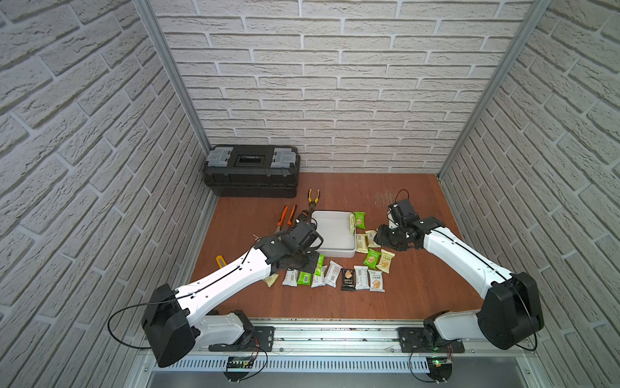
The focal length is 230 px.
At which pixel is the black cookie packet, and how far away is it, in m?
(348, 276), 0.873 m
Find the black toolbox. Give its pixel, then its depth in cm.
(258, 171), 100.3 cm
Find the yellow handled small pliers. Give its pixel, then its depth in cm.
(312, 206), 109.4 cm
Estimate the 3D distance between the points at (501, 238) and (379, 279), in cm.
47.3
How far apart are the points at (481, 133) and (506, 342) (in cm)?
84.2
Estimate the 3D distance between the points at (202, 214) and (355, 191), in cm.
74.7
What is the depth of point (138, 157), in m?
0.70
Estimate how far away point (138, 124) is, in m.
0.71
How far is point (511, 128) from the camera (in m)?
0.82
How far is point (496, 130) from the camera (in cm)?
89.1
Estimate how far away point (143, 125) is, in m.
0.72
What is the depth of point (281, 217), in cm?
104.0
